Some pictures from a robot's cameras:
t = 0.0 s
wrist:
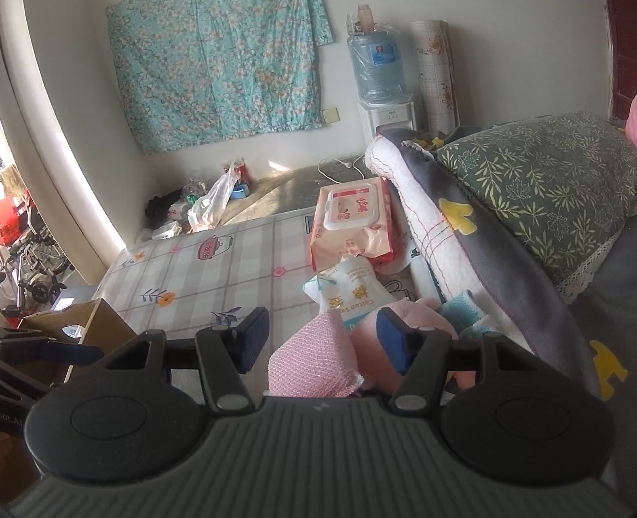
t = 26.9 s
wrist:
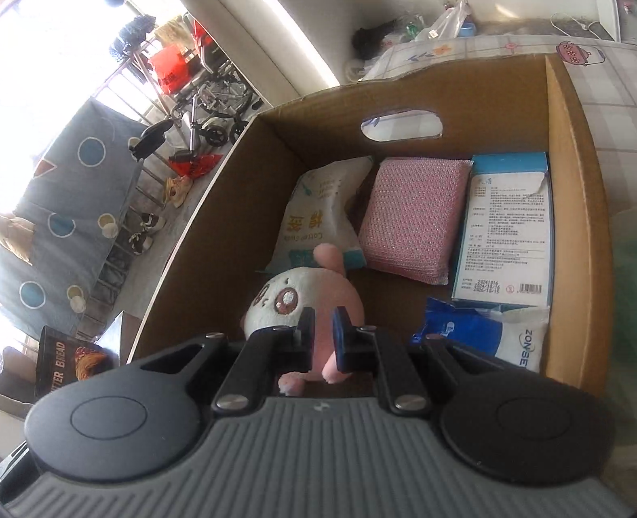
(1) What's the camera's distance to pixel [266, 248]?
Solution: 312 mm.
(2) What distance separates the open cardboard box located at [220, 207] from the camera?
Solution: 281 mm.
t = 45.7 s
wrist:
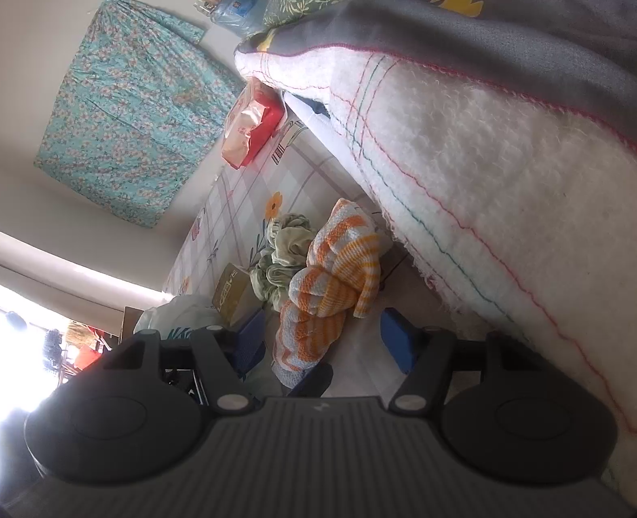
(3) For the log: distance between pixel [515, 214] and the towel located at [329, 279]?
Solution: 112 mm.
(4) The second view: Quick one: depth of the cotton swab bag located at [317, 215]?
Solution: 287 mm.
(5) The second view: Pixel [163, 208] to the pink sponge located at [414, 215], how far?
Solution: 2376 mm.
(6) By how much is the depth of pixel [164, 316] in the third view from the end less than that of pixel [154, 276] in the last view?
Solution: 1327 mm.
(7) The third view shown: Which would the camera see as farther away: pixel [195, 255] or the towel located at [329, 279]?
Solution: Pixel [195, 255].
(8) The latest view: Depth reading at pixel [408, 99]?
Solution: 120 mm.
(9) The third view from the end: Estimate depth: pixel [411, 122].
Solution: 1512 mm.
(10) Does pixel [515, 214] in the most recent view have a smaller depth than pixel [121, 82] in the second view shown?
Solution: Yes.
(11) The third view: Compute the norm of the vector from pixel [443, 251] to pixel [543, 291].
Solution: 43 mm.
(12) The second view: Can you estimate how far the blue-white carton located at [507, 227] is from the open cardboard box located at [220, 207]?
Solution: 251 mm.
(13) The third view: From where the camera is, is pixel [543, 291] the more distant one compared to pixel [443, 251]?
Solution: No.
